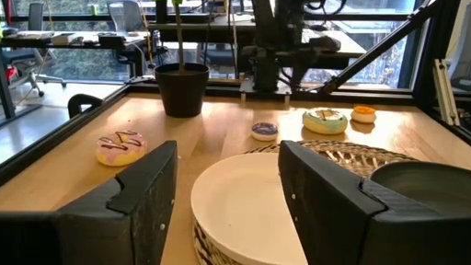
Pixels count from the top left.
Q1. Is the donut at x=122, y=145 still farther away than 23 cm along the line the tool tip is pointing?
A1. Yes.

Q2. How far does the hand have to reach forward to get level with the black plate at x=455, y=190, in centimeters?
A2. The black plate at x=455, y=190 is 19.9 cm ahead.

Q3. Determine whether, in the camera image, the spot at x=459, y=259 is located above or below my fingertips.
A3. In the camera image, the spot at x=459, y=259 is below the fingertips.

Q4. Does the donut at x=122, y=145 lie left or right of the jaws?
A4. From what I can see, left.

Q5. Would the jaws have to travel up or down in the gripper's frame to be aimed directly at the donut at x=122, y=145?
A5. Shift down.

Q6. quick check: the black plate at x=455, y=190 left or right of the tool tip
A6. It's right for the black plate at x=455, y=190.

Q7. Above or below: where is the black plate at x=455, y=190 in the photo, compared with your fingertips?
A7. The black plate at x=455, y=190 appears below the fingertips in the photo.

